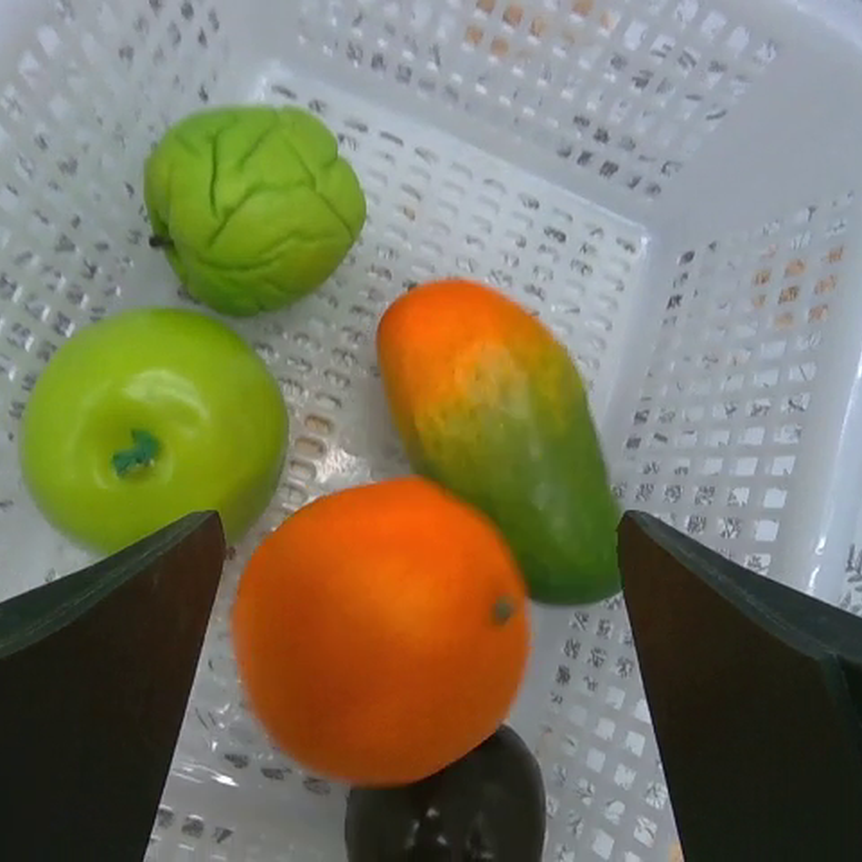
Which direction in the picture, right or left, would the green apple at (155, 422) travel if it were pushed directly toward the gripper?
Right
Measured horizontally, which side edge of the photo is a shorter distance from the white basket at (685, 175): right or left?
Right
